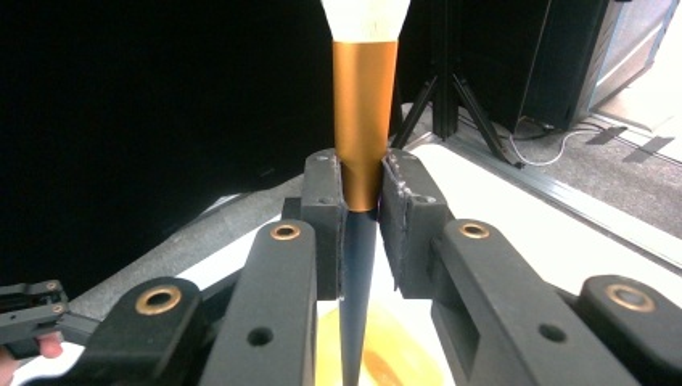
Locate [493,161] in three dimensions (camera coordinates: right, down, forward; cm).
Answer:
(60.8, -12.4, 139.0)

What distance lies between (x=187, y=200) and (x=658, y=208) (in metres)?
1.559

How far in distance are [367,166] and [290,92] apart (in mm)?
1174

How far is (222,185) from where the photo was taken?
1272mm

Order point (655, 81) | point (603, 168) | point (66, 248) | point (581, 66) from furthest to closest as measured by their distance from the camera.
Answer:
1. point (655, 81)
2. point (603, 168)
3. point (581, 66)
4. point (66, 248)

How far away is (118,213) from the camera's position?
1125mm

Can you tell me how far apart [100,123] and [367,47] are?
1.132 m

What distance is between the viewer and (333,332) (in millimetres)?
215

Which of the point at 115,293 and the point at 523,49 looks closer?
the point at 523,49

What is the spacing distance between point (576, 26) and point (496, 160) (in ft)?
1.670

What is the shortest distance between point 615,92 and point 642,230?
30.80 inches

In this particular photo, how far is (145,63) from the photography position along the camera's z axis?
3.132 ft

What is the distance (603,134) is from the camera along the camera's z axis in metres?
1.389

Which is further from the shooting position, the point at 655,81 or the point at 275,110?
the point at 655,81

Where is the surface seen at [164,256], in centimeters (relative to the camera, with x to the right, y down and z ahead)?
(-65.1, 23.7, 129.3)

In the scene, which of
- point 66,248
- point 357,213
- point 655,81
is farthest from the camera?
point 655,81

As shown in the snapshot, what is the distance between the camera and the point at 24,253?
103.1 cm

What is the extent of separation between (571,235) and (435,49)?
3.647 ft

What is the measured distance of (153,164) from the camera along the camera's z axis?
3.632 feet

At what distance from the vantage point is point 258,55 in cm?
109.0

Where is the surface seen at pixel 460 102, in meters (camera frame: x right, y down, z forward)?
(0.506, -0.380, 1.465)

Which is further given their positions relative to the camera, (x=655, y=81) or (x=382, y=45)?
(x=655, y=81)

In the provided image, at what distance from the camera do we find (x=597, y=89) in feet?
4.478
